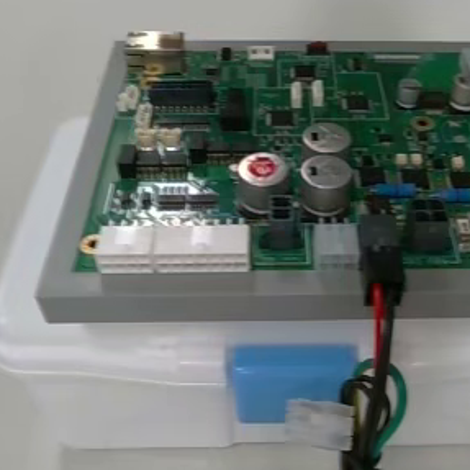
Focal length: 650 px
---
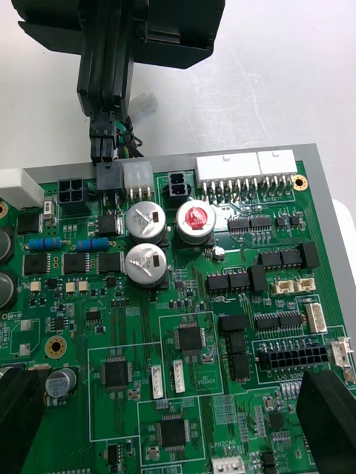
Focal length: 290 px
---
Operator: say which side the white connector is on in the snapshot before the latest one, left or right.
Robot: Left
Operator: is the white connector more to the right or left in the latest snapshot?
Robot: Right
